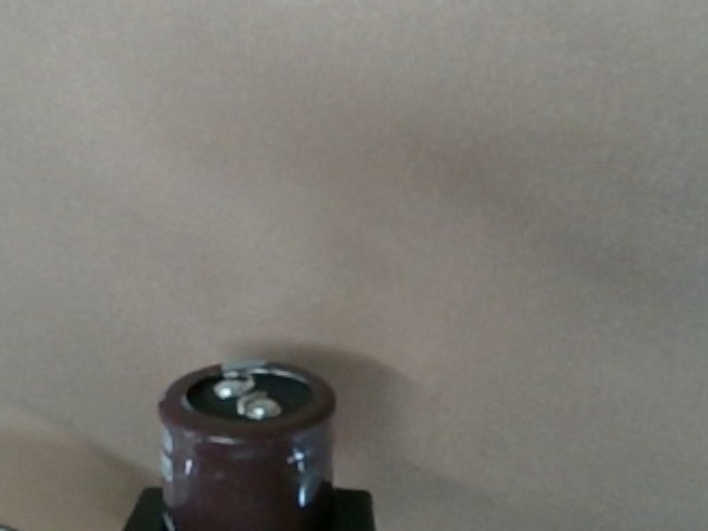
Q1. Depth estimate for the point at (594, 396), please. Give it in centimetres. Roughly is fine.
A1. 17

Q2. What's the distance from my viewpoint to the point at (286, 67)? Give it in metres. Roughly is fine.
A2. 0.15

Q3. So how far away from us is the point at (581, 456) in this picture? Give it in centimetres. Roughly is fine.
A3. 17

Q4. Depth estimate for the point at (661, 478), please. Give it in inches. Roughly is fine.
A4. 7

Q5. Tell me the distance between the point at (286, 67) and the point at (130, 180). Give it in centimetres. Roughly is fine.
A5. 4

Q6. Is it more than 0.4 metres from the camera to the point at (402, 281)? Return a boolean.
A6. false

